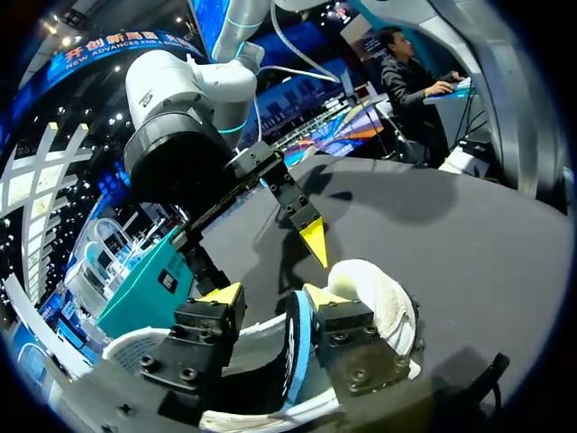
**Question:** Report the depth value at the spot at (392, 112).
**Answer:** roughly 116.8 centimetres

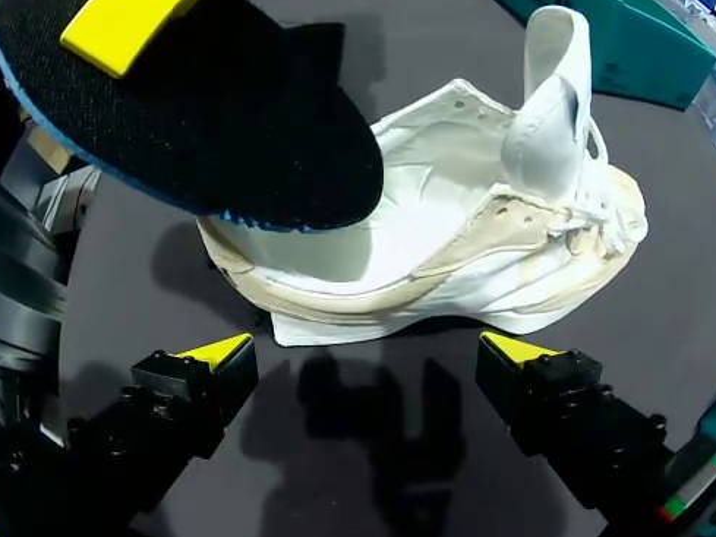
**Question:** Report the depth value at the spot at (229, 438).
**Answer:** roughly 17.5 centimetres

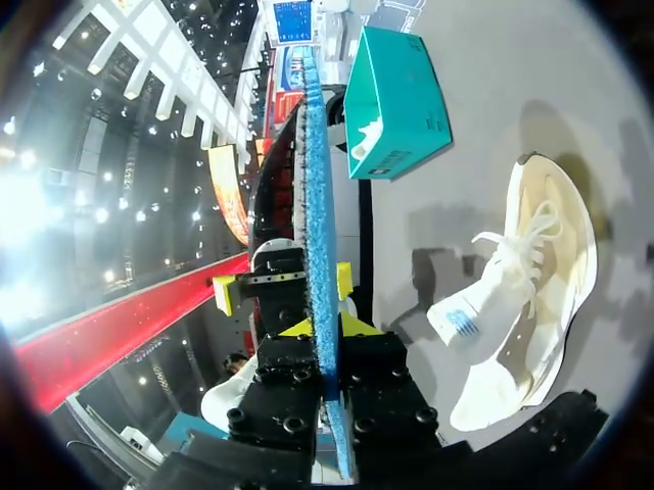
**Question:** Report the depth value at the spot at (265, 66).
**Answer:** roughly 568.0 centimetres

